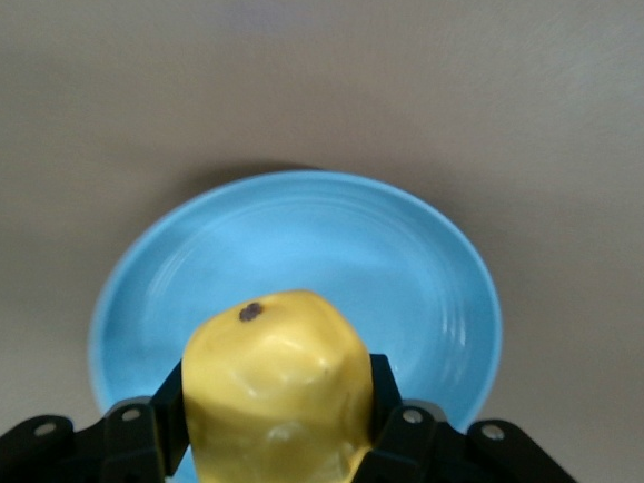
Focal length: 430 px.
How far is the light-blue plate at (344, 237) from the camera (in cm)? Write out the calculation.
Physical span ≈ 18.6 cm
Opposite edges: (106, 284), (499, 306)
Apparent span = √((499 - 106)² + (306 - 284)²) = 394 px
Depth = focal length × physical span / apparent span = 430 × 18.6 / 394 = 20.3 cm
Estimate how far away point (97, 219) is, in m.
0.20
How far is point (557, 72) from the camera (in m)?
0.20
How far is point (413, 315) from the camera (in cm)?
22.6
